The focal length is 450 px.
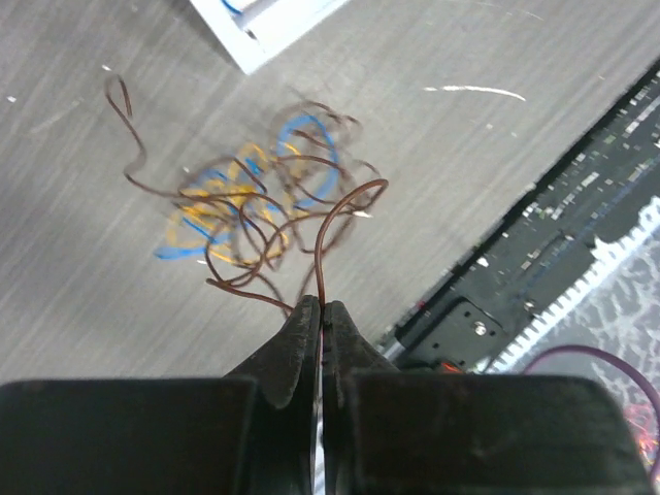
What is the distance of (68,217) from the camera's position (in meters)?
0.287

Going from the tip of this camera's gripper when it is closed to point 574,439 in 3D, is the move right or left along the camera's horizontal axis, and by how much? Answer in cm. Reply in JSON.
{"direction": "right", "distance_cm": 2.1}

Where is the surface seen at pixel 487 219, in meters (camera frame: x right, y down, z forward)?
(0.129, -0.023, 0.365)

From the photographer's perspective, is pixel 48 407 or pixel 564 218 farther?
pixel 564 218

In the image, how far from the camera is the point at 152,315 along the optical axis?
33.3 cm

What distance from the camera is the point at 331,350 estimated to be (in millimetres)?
95

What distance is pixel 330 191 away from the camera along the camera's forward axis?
322 mm

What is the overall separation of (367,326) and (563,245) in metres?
0.189

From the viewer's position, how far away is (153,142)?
0.279 m

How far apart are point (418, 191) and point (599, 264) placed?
0.676 ft

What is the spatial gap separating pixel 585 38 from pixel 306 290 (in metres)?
0.273

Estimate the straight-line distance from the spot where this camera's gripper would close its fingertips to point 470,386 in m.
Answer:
0.116

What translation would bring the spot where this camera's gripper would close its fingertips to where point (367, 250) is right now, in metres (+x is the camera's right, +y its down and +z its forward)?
(0.033, -0.017, 0.202)

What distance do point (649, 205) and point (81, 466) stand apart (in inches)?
18.71

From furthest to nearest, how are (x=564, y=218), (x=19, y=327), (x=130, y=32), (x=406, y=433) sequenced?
(x=564, y=218), (x=19, y=327), (x=130, y=32), (x=406, y=433)

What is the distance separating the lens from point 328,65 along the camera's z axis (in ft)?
0.930

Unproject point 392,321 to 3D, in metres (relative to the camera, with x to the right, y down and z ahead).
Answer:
(0.055, 0.064, 0.390)

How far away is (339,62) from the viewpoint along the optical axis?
0.933ft

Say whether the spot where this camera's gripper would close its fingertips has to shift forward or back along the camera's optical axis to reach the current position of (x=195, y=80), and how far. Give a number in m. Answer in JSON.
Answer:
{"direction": "forward", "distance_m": 0.120}

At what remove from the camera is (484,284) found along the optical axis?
1.297ft

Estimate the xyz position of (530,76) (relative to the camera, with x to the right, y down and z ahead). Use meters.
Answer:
(0.144, -0.122, 0.319)

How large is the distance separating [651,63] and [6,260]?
483 mm

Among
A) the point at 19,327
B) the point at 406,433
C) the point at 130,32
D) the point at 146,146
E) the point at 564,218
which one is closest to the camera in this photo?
the point at 406,433

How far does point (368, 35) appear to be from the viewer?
281mm

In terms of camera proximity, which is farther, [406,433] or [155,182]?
[155,182]

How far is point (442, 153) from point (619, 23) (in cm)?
15.3

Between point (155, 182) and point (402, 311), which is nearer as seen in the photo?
point (155, 182)
